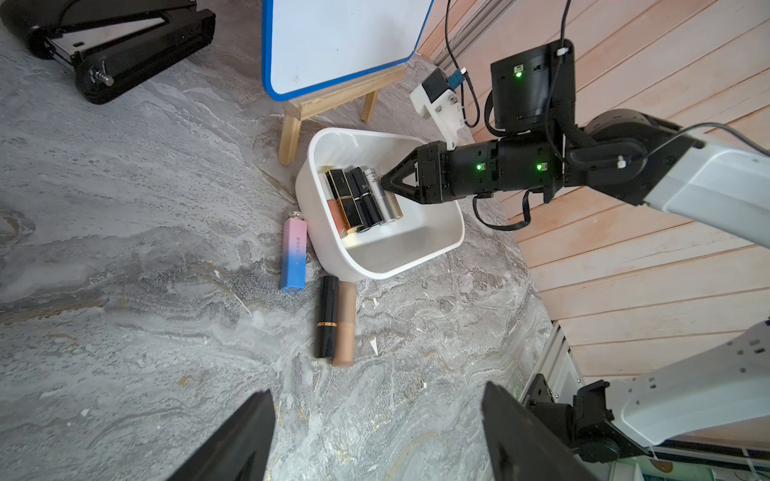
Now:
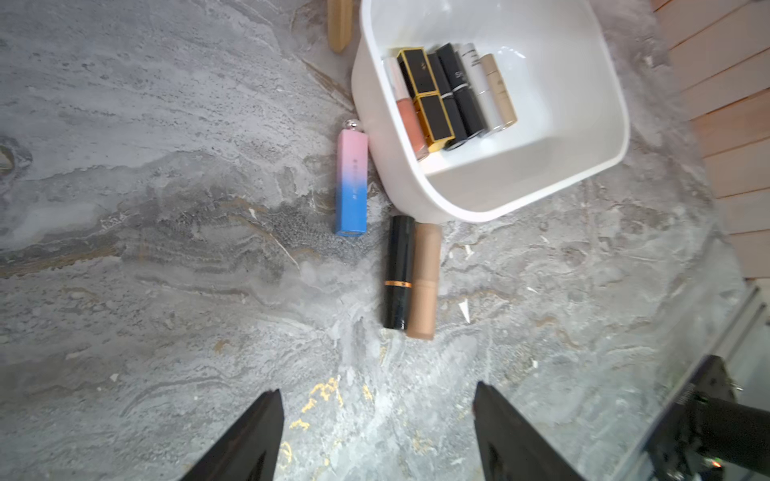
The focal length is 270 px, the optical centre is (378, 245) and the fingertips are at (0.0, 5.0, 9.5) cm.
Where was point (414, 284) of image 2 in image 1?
[339, 325]
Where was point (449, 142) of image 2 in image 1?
[360, 227]
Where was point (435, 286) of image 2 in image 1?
[353, 327]
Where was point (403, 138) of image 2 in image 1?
[331, 224]
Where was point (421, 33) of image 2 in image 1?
[341, 160]
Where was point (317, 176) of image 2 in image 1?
[268, 248]
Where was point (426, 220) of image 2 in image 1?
[346, 279]
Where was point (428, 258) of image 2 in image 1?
[348, 306]
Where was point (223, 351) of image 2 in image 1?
[186, 385]
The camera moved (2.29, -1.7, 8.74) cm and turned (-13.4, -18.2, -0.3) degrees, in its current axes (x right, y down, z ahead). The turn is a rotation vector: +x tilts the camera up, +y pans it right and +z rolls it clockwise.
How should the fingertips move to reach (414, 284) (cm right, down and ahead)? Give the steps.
In image 1: (339, 325)
Lens distortion: small, but non-square pixels can throw off triangulation
Depth by eye ≈ 19.9 cm
Right of the camera ≈ 2.7 cm
Down from the camera ≈ 2.7 cm
From the fingertips = (right, down, depth) - fingertips = (2.7, 2.7, 19.9) - (0.0, 5.0, 9.5) = (2.7, -2.3, 10.4) cm
If I closed now, would that point be between the fingertips? no
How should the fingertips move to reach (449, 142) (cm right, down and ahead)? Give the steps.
In image 1: (360, 227)
Lens distortion: small, but non-square pixels can throw off triangulation
Depth by eye ≈ 22.6 cm
Right of the camera ≈ 6.0 cm
Down from the camera ≈ -8.2 cm
From the fingertips = (right, down, depth) - fingertips = (6.0, -8.2, 22.6) - (0.0, 5.0, 9.5) = (6.0, -13.2, 13.1) cm
If I closed now, would that point be between the fingertips? no
